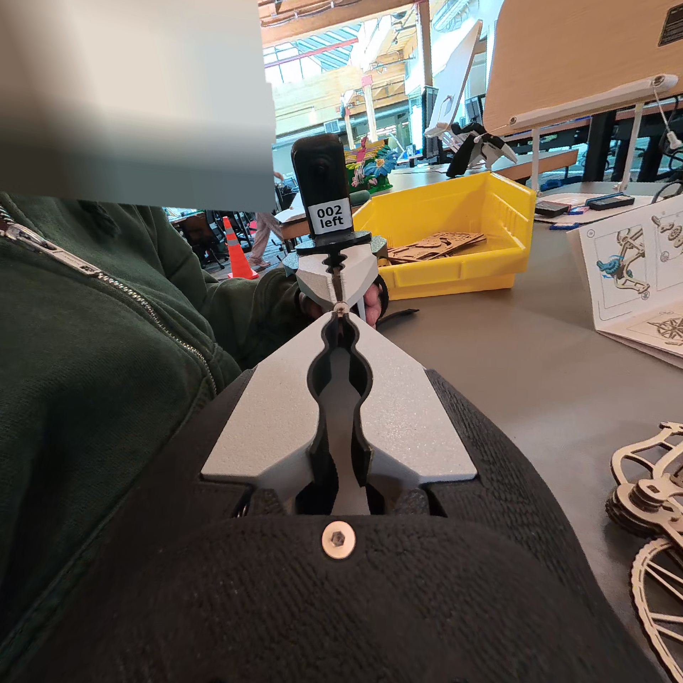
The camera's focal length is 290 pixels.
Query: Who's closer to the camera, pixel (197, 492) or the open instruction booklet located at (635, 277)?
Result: pixel (197, 492)
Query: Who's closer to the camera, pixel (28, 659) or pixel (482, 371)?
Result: pixel (28, 659)
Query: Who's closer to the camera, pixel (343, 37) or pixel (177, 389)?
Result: pixel (177, 389)
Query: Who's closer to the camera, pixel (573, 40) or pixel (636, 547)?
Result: pixel (636, 547)
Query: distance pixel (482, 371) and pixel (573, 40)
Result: 60.7 centimeters
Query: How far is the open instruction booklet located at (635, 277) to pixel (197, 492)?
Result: 34.1 centimeters
